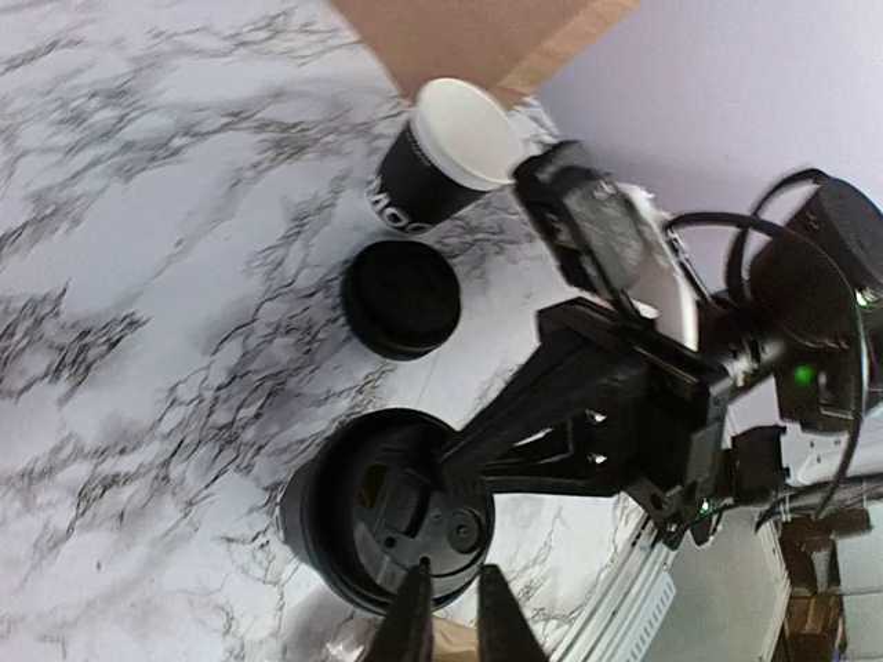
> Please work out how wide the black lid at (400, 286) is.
3.3 in
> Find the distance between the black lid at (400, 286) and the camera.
12.5 in
